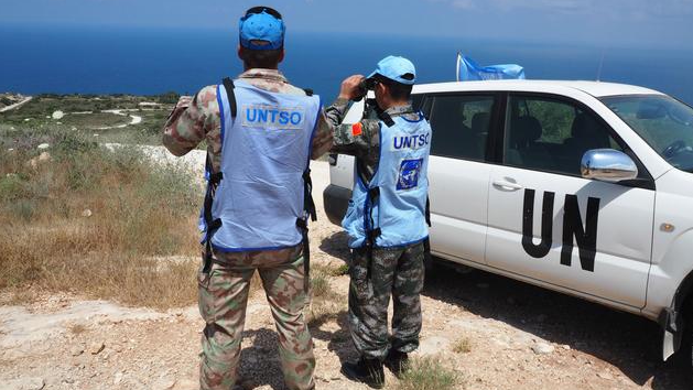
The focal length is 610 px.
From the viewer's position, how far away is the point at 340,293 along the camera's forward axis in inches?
201

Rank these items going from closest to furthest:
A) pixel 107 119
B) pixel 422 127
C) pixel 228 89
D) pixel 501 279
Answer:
1. pixel 228 89
2. pixel 422 127
3. pixel 501 279
4. pixel 107 119

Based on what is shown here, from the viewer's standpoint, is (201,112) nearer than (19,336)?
Yes

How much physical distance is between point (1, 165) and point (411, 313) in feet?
24.4

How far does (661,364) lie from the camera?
4.05 meters

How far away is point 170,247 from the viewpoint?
5.87m

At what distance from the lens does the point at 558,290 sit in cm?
417

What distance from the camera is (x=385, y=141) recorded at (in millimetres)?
3228

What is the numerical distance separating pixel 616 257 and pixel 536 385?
934mm

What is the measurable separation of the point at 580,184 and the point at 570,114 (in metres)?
0.60

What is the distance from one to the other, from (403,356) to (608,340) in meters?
1.66

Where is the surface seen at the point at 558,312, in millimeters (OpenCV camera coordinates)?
(1686, 935, 4859)

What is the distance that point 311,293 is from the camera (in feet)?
16.1

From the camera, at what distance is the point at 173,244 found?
5942 millimetres

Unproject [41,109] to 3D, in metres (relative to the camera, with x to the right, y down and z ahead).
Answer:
(-21.78, -6.09, 43.62)

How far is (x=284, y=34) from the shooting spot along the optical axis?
9.42 ft

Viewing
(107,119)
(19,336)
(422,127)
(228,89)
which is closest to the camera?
(228,89)

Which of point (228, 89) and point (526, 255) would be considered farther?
point (526, 255)

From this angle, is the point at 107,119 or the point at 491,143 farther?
the point at 107,119

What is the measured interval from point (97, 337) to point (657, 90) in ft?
14.8

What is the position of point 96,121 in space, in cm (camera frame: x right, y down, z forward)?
(-1479, -433, 3613)

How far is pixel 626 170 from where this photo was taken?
3.59 m

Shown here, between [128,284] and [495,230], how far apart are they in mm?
2830
